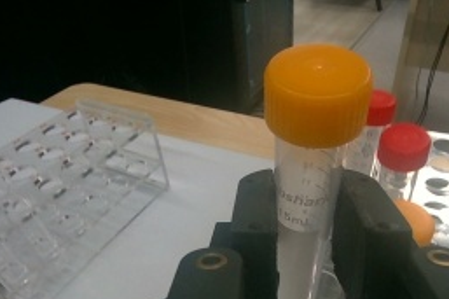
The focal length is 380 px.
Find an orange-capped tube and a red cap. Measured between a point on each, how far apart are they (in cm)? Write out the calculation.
Orange-capped tube: pixel (317, 74), depth ≈ 6.3 cm
Red cap: pixel (404, 142), depth ≈ 15.6 cm
Difference across the image ≈ 4.6 cm
Depth difference = 15.6 - 6.3 = 9.3 cm
Distance = sqrt(difference across the image^2 + depth difference^2) = sqrt(4.6^2 + 9.3^2) = 10.4 cm
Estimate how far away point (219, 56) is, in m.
1.44
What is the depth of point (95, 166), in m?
0.26
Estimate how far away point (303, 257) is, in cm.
9.9
